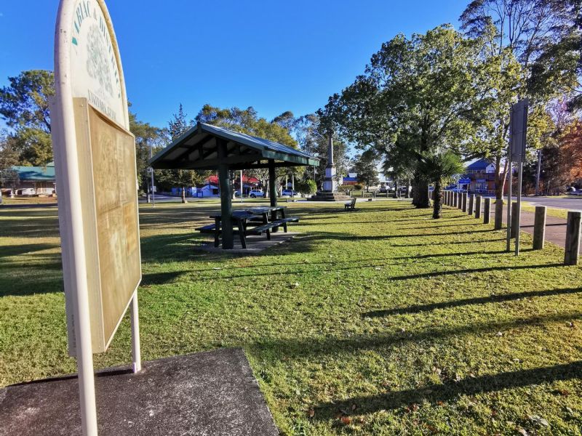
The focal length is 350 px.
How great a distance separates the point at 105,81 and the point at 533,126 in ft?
83.2

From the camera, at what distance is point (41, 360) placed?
3236 mm

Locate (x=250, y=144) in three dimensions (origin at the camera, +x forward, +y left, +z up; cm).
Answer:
(716, 83, 150)

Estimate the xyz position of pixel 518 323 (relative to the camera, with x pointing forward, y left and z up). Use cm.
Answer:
(379, -247, -114)

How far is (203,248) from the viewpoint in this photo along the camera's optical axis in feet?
28.2

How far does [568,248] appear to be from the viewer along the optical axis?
610 cm

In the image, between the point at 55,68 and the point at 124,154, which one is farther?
the point at 124,154

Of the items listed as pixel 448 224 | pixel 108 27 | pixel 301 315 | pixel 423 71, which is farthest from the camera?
pixel 423 71

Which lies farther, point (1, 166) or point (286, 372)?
point (1, 166)

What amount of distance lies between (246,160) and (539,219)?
6410 mm

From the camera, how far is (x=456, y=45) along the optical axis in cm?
1973

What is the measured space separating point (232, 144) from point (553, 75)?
43.8 ft

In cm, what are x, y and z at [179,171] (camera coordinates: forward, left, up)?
(3722, 1191, 500)

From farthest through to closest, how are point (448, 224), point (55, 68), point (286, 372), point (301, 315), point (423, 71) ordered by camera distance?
point (423, 71) > point (448, 224) > point (301, 315) > point (286, 372) > point (55, 68)

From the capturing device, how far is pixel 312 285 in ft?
17.5

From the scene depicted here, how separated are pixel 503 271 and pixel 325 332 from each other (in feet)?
12.7

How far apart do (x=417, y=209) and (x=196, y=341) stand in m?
19.1

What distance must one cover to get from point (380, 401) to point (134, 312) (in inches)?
78.1

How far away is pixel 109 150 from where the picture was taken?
1845 millimetres

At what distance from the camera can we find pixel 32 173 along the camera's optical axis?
51.2m

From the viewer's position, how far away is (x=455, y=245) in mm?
8359

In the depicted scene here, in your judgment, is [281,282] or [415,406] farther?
[281,282]

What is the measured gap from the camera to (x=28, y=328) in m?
3.97
